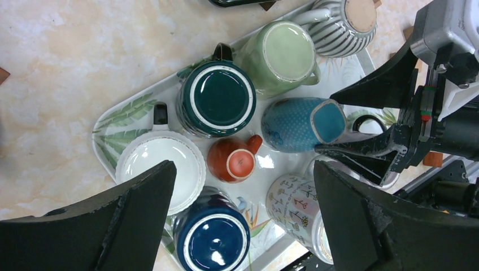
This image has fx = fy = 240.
remaining gripper advance to the blue mug at 303,121 (millimeters)?
Answer: 118 mm
Check whether the leaf-print tray at 123,123 sits less than 340 mm away from the jaw tips.
Answer: Yes
The small orange mug at 231,159, left or right of the fingertips, and how much (millimeters)?
Answer: Left: 14 mm
How distant is the dark teal mug at 217,97 from the gripper fingertips (millimeters)?
Answer: 131 mm
The gripper must shift which way to line up with the blue mug at 303,121, left or right?
Answer: Right
